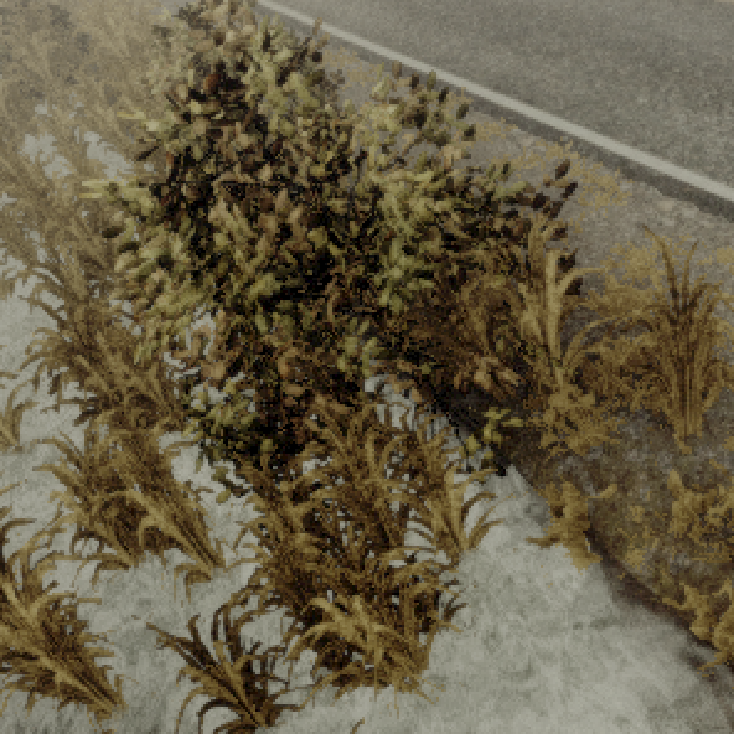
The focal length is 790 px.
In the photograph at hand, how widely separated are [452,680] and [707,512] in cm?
224

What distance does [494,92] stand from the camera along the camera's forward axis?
1076 centimetres

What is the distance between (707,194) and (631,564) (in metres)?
4.23

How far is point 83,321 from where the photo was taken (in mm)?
7657

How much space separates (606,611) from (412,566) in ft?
5.93

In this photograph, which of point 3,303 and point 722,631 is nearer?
point 722,631

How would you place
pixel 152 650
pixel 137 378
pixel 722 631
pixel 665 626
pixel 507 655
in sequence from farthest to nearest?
pixel 137 378 → pixel 152 650 → pixel 507 655 → pixel 665 626 → pixel 722 631

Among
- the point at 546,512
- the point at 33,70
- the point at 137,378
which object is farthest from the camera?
the point at 33,70

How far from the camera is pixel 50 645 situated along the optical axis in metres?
6.04

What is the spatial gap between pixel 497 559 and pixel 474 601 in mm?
385

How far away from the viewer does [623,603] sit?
5.98 m

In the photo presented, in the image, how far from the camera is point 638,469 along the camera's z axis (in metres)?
6.35

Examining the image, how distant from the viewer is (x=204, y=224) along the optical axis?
5676mm

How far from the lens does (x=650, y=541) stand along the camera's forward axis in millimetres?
6018

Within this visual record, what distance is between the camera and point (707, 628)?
17.9 ft

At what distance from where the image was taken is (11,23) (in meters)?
15.6

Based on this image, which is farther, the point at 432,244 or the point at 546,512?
the point at 546,512

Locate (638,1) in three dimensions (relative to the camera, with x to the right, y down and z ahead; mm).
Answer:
(4218, -5662, 11259)

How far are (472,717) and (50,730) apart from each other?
329 cm

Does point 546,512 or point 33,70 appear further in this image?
point 33,70

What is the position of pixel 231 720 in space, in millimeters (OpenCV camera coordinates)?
(-950, 2565, 6494)

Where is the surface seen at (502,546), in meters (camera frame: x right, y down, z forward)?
(1.15, 1.44, 6.74)

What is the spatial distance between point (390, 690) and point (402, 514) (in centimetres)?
126
